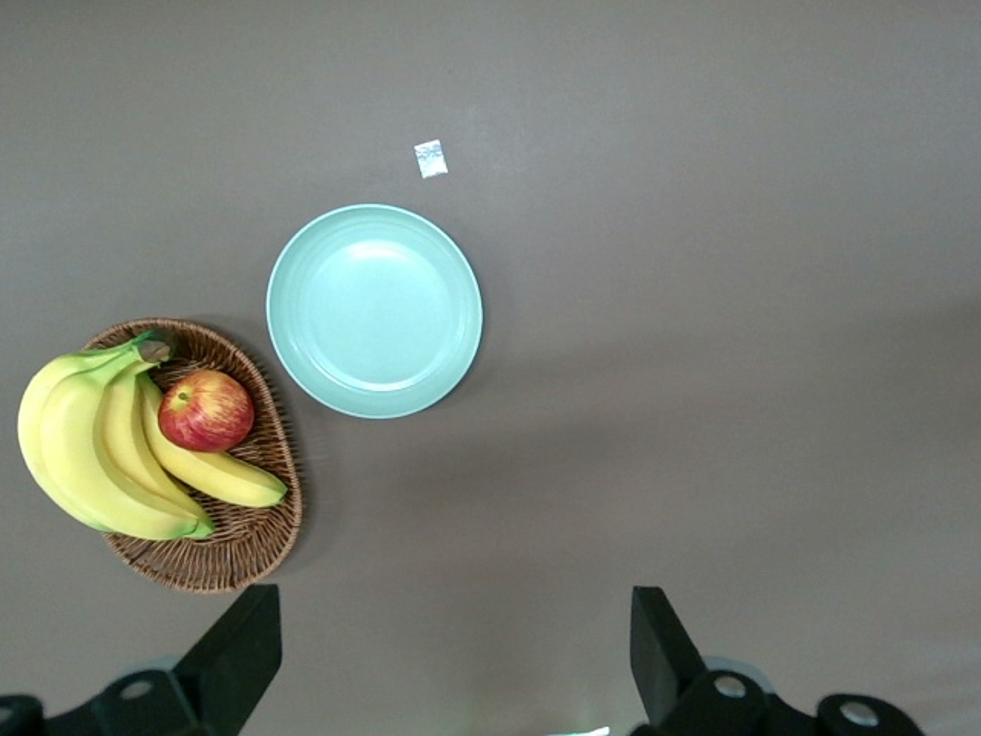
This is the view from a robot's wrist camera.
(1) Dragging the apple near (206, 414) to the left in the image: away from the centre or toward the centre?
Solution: Away from the centre.
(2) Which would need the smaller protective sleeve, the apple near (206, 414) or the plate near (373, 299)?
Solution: The apple.
